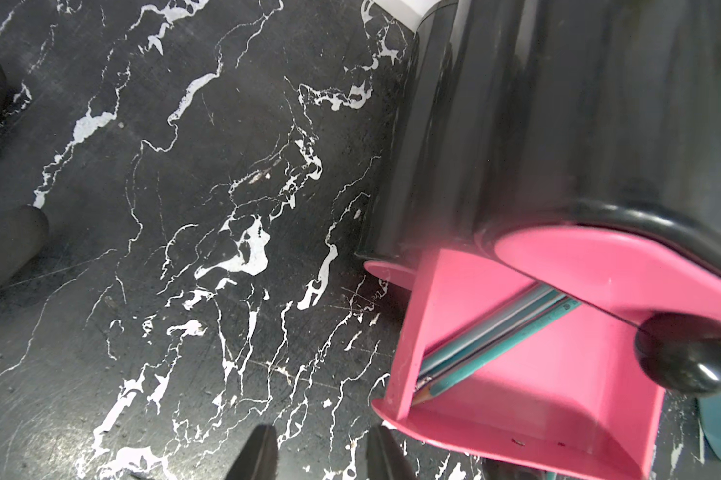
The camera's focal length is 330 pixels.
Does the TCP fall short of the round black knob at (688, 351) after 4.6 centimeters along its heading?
Nope

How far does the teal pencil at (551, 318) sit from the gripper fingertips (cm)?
17.1 centimeters

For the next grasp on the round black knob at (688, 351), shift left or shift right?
Right

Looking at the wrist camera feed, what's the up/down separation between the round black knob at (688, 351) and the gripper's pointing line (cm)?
Up 0.4 centimeters

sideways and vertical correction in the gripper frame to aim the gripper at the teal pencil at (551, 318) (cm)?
Right 13.7 centimeters, down 3.1 centimeters

